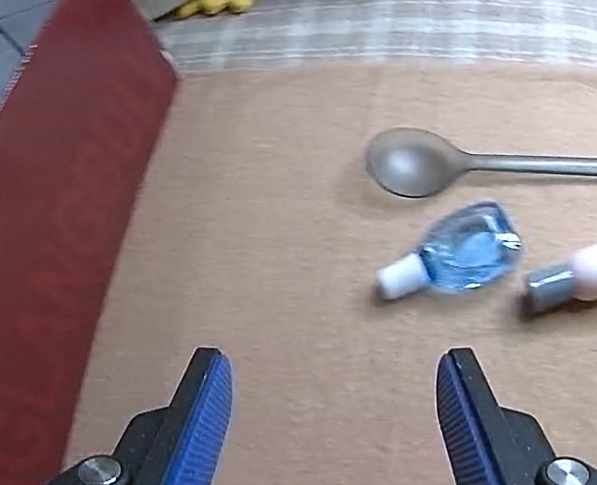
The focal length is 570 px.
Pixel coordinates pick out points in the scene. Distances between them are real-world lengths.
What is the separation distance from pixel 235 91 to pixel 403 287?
15.5cm

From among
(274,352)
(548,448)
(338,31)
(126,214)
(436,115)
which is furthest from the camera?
(338,31)

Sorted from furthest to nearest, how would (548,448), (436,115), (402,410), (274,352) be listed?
(436,115)
(274,352)
(402,410)
(548,448)

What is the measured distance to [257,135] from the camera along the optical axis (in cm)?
28.9

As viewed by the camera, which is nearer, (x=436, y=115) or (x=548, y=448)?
(x=548, y=448)

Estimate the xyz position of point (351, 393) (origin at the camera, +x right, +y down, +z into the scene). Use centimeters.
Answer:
(2.0, 5.8, 21.5)

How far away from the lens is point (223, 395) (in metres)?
0.114

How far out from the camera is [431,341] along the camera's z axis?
8.46 inches

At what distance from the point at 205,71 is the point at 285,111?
67mm

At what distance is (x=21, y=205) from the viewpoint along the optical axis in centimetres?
21.6

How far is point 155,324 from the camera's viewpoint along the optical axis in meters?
0.256

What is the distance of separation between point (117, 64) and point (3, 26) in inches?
4.05

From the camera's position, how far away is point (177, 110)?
1.039 feet

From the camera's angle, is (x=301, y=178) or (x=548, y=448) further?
(x=301, y=178)

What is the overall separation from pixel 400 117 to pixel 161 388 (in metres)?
0.167

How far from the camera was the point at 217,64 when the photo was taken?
0.327 meters

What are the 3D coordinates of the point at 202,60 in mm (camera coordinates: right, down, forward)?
(-59, -110, 333)

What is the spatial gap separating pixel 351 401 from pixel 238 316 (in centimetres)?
6.3

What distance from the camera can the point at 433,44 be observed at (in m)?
0.285

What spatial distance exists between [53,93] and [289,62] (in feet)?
0.446

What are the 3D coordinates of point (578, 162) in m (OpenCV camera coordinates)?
(0.120, -0.034, 0.224)

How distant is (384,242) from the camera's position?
0.789 feet
